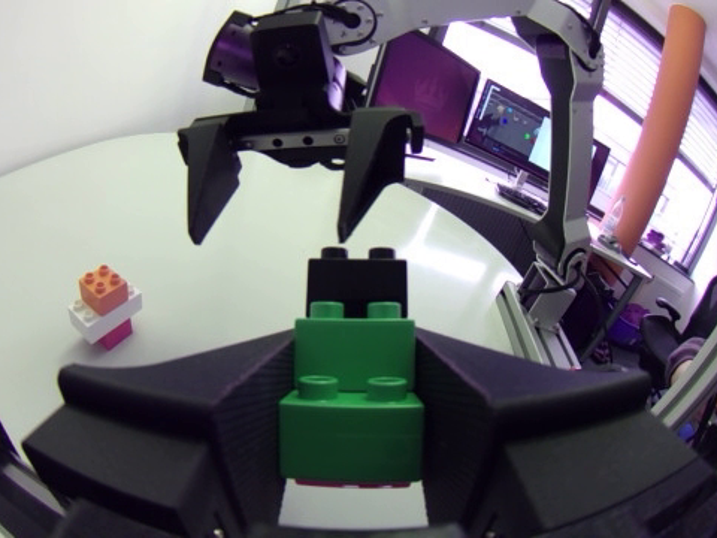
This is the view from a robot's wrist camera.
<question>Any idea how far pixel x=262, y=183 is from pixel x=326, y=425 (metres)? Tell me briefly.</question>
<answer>Estimated: 0.621m.</answer>
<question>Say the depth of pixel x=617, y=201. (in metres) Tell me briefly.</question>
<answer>1.548m from the camera.</answer>
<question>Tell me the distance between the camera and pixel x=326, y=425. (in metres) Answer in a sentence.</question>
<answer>Pixel x=326, y=425 sits about 0.074m away.</answer>
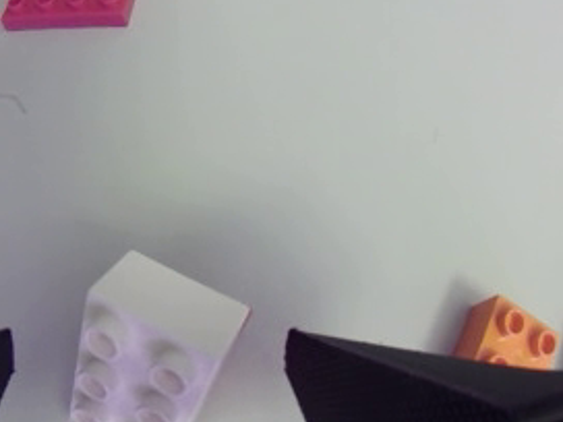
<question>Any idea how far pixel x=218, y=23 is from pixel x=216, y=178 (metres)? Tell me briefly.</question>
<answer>Estimated: 0.078m.</answer>
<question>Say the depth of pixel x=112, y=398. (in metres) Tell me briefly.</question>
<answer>0.097m from the camera.</answer>
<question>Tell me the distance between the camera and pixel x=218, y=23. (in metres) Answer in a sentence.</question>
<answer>Pixel x=218, y=23 sits about 0.198m away.</answer>
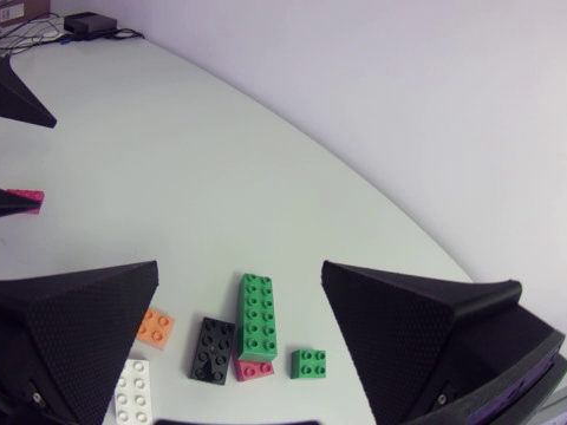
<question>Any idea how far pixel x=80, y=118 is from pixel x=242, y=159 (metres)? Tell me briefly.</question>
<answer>Estimated: 0.299m.</answer>
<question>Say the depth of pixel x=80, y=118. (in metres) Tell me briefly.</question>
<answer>0.343m from the camera.</answer>
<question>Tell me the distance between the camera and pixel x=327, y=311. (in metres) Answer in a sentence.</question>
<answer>Pixel x=327, y=311 sits about 0.313m away.</answer>
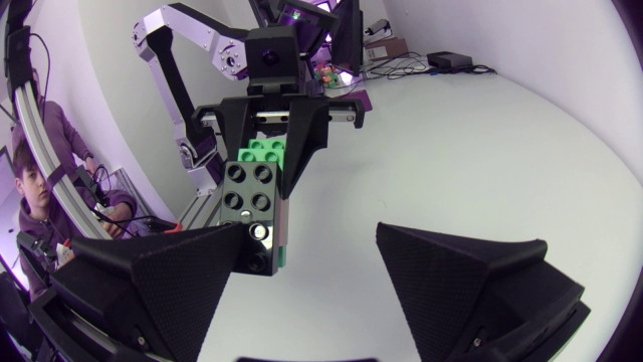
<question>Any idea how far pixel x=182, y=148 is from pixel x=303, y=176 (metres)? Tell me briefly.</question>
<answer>Estimated: 0.256m.</answer>
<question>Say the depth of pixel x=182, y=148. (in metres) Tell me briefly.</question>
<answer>0.406m from the camera.</answer>
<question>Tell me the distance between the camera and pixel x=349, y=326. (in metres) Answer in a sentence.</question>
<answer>Pixel x=349, y=326 sits about 0.188m away.</answer>
